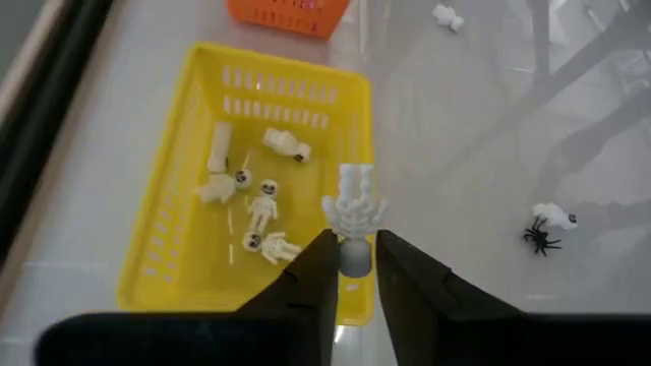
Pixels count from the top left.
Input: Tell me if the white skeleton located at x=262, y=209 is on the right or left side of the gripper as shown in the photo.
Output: Left.
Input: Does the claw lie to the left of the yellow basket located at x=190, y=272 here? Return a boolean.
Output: False
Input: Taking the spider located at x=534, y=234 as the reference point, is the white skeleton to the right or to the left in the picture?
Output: Left.
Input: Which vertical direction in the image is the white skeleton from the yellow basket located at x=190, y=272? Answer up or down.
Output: Up.
